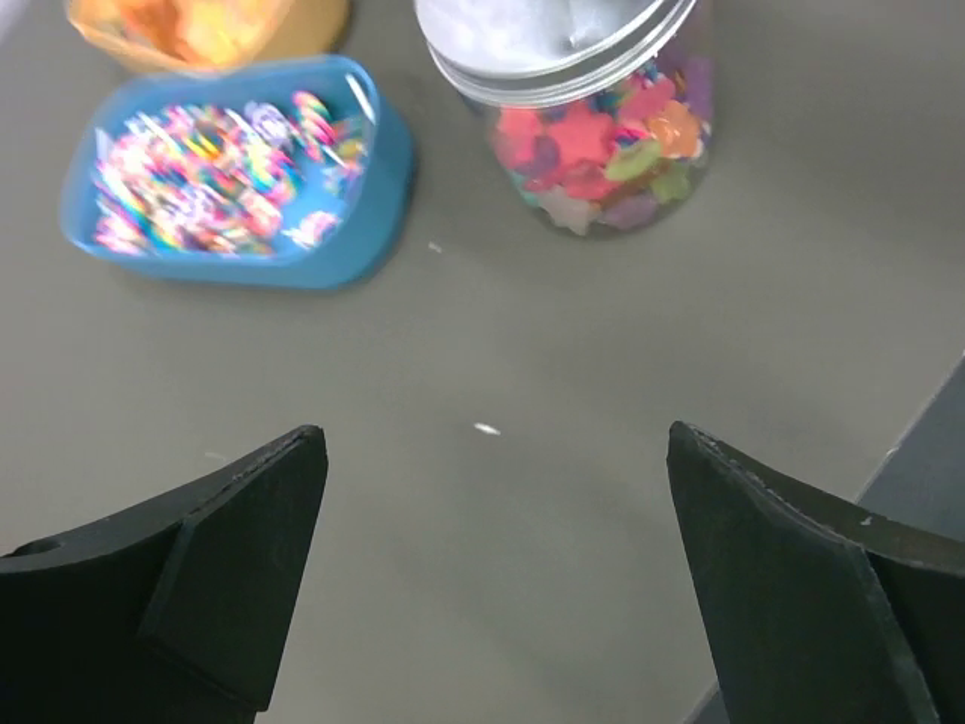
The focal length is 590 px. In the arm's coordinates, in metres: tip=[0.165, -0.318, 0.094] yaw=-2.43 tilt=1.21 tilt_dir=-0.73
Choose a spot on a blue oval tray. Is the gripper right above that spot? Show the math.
Blue oval tray: at (353, 249)
Spot straight below the gripper: (571, 478)
Error right in the picture ≈ -0.086 m
Error up in the picture ≈ 0.099 m
Picture right, in the arm's axes = (cos(yaw), sin(yaw)) = (cos(-2.43), sin(-2.43)) = (-0.757, -0.653)
Picture up, in the arm's axes = (-sin(yaw), cos(yaw)) = (0.653, -0.757)
Move = error right * picture right + error up * picture up = -0.086 * (-0.757, -0.653) + 0.099 * (0.653, -0.757) = (0.130, -0.019) m
Goal = tip + move = (0.165, -0.318) + (0.130, -0.019) = (0.295, -0.337) m
Length of the move = sqrt(0.130^2 + (-0.019)^2) = 0.131 m
Lined up (within 0.02 m)? 0.131 >= 0.02, so no
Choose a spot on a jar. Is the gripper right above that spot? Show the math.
Jar: at (591, 91)
Spot straight below the gripper: (571, 478)
Error right in the picture ≈ 0.032 m
Error up in the picture ≈ 0.091 m
Picture right, in the arm's axes = (cos(yaw), sin(yaw)) = (cos(-2.43), sin(-2.43)) = (-0.757, -0.653)
Picture up, in the arm's axes = (-sin(yaw), cos(yaw)) = (0.653, -0.757)
Move = error right * picture right + error up * picture up = 0.032 * (-0.757, -0.653) + 0.091 * (0.653, -0.757) = (0.035, -0.090) m
Goal = tip + move = (0.165, -0.318) + (0.035, -0.090) = (0.200, -0.408) m
Length of the move = sqrt(0.035^2 + (-0.090)^2) = 0.097 m
Lined up (within 0.02 m)? 0.097 >= 0.02, so no
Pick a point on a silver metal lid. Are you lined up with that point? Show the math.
Silver metal lid: at (537, 53)
Spot straight below the gripper: (571, 478)
Error right in the picture ≈ 0.020 m, after correcting for the viewing angle (in raw pixels, the point is left of the landing spot)
Error up in the picture ≈ 0.097 m
Picture right, in the arm's axes = (cos(yaw), sin(yaw)) = (cos(-2.43), sin(-2.43)) = (-0.757, -0.653)
Picture up, in the arm's axes = (-sin(yaw), cos(yaw)) = (0.653, -0.757)
Move = error right * picture right + error up * picture up = 0.020 * (-0.757, -0.653) + 0.097 * (0.653, -0.757) = (0.048, -0.086) m
Goal = tip + move = (0.165, -0.318) + (0.048, -0.086) = (0.213, -0.404) m
Length of the move = sqrt(0.048^2 + (-0.086)^2) = 0.098 m
Lined up (within 0.02 m)? 0.098 >= 0.02, so no
